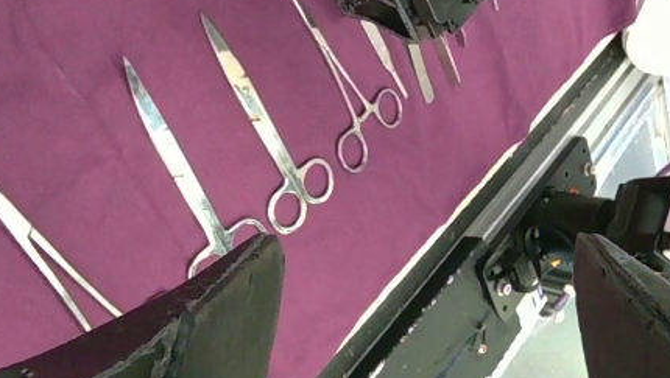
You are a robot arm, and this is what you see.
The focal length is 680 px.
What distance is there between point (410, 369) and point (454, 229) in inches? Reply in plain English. approx 4.4 inches
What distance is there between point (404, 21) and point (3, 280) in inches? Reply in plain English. approx 8.7 inches
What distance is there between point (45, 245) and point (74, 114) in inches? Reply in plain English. approx 2.3 inches
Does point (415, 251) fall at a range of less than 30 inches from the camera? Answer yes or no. yes
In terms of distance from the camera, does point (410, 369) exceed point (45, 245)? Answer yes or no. yes
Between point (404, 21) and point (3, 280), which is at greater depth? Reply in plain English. I'd go with point (404, 21).
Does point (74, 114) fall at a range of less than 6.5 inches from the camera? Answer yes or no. no
